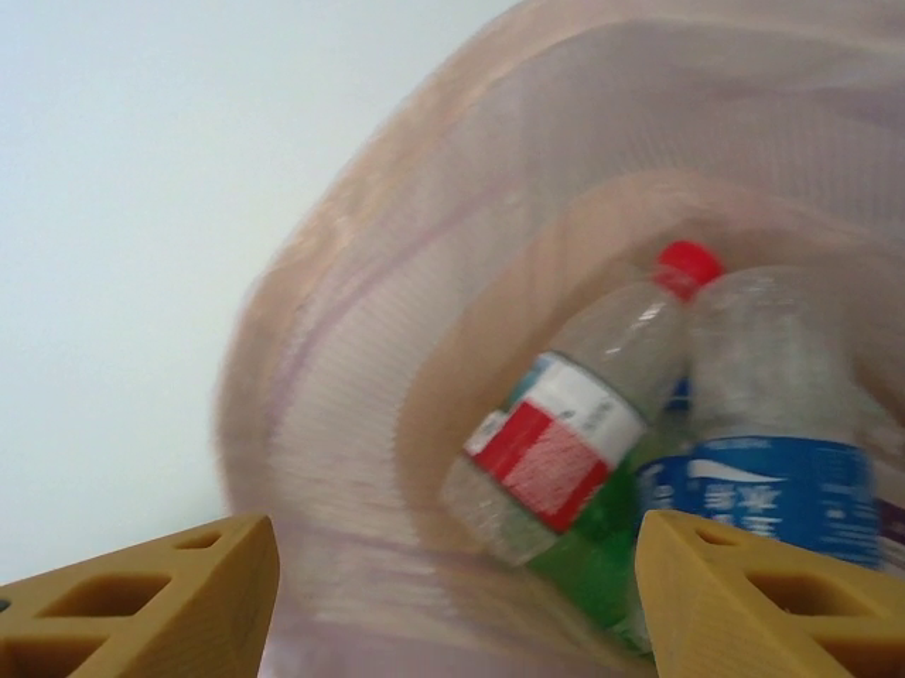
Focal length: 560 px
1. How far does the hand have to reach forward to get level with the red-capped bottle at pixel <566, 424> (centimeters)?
Something like 13.7 cm.
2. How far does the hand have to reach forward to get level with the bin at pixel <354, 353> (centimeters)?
Something like 18.1 cm.
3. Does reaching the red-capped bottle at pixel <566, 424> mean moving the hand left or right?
Should be right.
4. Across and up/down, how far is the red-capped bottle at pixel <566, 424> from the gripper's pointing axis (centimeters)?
You'd move 4.9 cm right and 7.3 cm down.
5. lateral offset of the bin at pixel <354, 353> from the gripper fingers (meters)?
Just about 0.051 m left.
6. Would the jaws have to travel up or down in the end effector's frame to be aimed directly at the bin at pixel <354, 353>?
It's down.
